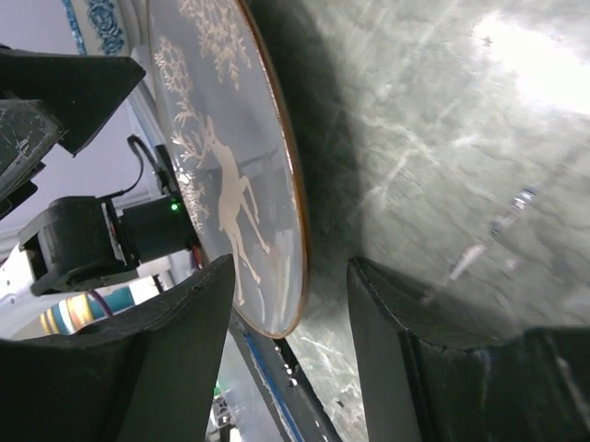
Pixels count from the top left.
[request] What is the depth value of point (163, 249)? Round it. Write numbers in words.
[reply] thirty-eight centimetres
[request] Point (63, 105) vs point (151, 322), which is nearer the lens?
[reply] point (151, 322)
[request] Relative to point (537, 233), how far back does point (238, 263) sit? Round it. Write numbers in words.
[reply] eighteen centimetres
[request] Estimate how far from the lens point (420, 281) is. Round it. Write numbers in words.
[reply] twelve centimetres
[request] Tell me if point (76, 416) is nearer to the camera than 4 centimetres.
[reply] no
